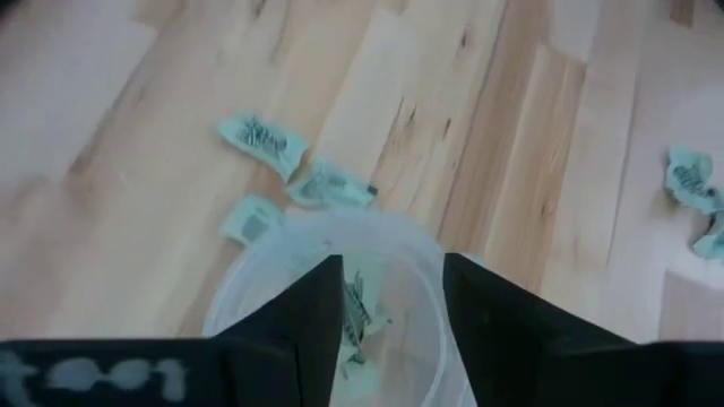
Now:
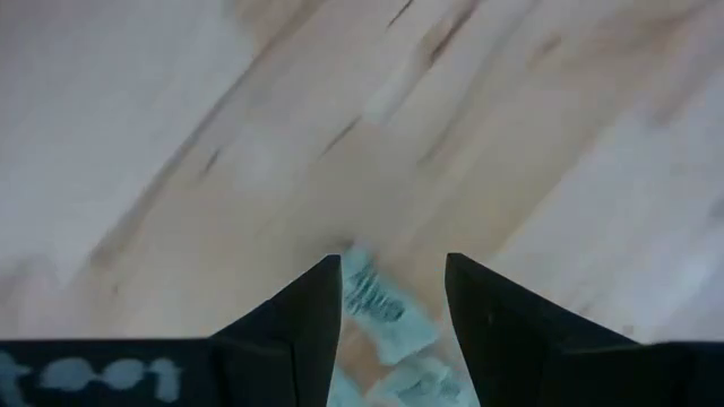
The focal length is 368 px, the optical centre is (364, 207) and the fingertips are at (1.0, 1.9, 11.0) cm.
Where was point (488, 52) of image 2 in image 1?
[286, 3]
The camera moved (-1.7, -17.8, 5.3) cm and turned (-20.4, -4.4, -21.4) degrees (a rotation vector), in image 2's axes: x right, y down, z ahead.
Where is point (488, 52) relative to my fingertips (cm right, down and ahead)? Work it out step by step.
In image 1: (286, 3)
Lens distortion: small
Corrected for the turn = (286, 3) rotated by (20.4, 4.4, 21.4) degrees = (430, -234)
Shift in y = -234 - 52 = -286 px
Pixels from centre = -234 - 207 = -441 px
Depth = (focal length × move down - pixels from centre × move ahead) / shift = (368 × (-17.8) - (-441) × 5.3) / (-286) = (-6550.4 - (-2337.3)) / (-286) = -4213.1 / (-286) = 14.7 cm
Right of the camera = (x - centre x) × depth / focal length = (488 - 364) × 14.7 / 368 = 5.0 cm
Down from the camera = (y - centre y) × depth / focal length = (52 - 207) × 14.7 / 368 = -6.2 cm
Offset = (right, down, depth) - fingertips = (5.0, -6.2, 14.7) - (1.0, 1.9, 11.0) = (4.0, -8.1, 3.7) cm
Between the fingers? no
